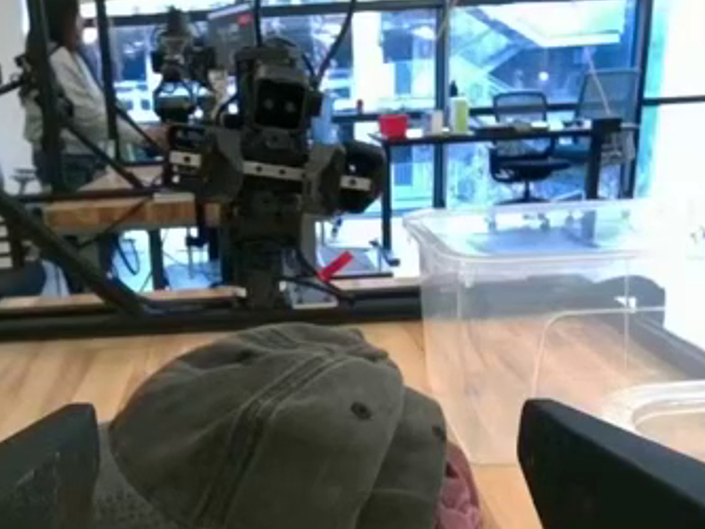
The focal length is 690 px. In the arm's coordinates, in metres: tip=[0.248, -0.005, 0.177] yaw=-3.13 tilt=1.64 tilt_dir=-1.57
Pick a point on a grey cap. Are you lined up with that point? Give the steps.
Grey cap: pixel (274, 453)
Spot straight below the gripper: below the image
Offset right in the image ≈ -0.010 m
Offset up in the image ≈ 0.147 m
Image right, in the arm's axes = (cos(yaw), sin(yaw)) = (cos(-3.13), sin(-3.13)) = (-1.000, -0.012)
Image up, in the arm's axes = (-sin(yaw), cos(yaw)) = (0.012, -1.000)
Move = offset right * image right + offset up * image up = -0.010 * (-1.000, -0.012) + 0.147 * (0.012, -1.000) = (0.012, -0.147) m
New position = tip + move = (0.248, -0.005) + (0.012, -0.147) = (0.260, -0.152) m
Length of the move = sqrt(0.012^2 + (-0.147)^2) = 0.147 m
Lined up (within 0.02 m)? 0.147 >= 0.02, so no
